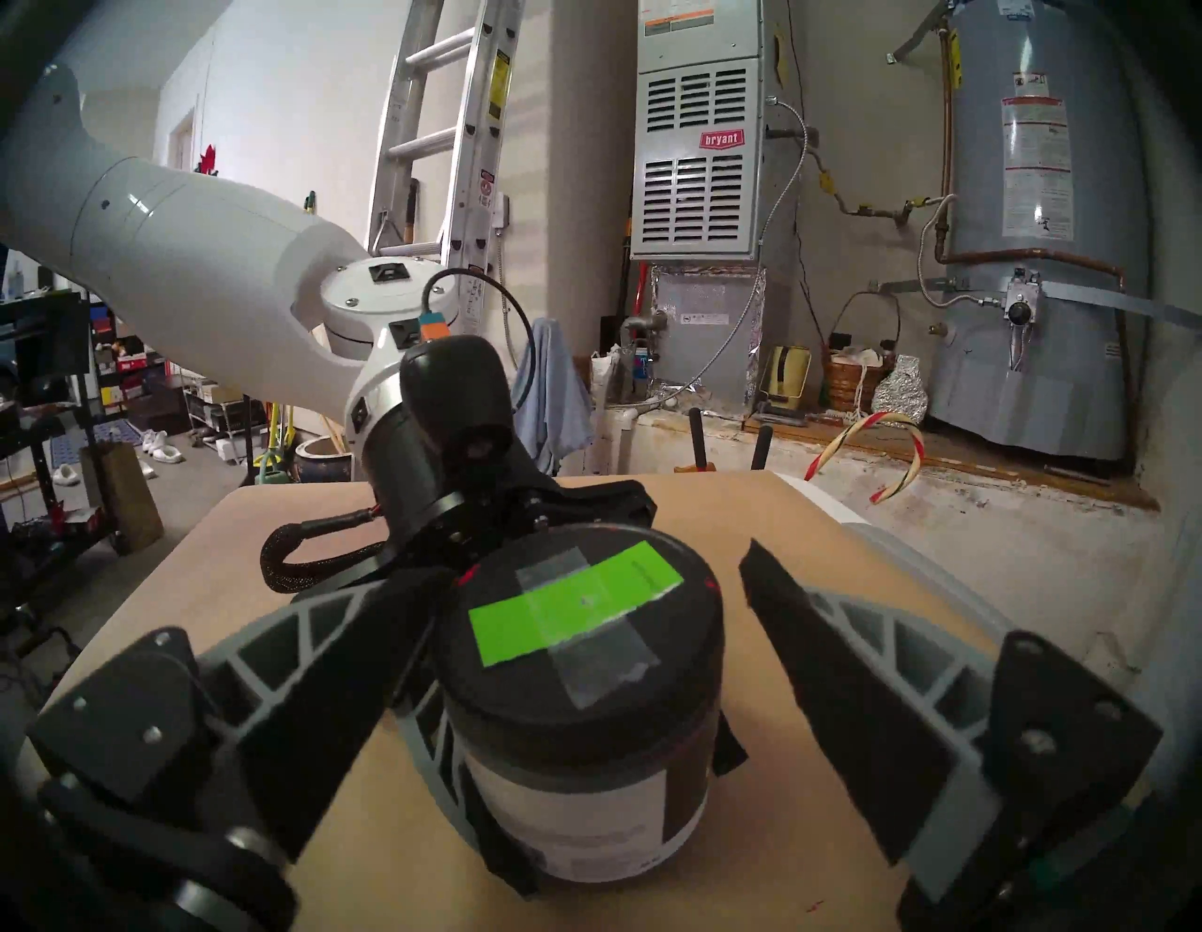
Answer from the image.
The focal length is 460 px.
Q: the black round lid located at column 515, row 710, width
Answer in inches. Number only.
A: 2.4
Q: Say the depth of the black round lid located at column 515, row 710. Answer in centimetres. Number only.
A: 7.9
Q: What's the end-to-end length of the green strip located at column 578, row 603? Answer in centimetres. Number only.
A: 4.6
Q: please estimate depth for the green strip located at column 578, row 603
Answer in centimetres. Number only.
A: 9.9
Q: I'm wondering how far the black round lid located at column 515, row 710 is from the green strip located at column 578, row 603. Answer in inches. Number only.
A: 1.1
